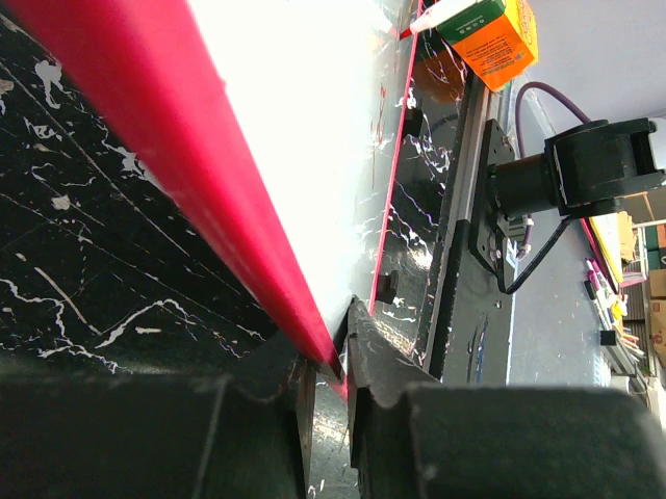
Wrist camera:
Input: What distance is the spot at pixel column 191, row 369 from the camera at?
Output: Approx. 19.4 cm.
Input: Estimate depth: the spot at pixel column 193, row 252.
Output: Approx. 20.3 cm.
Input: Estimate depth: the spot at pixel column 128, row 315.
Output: Approx. 17.8 cm.
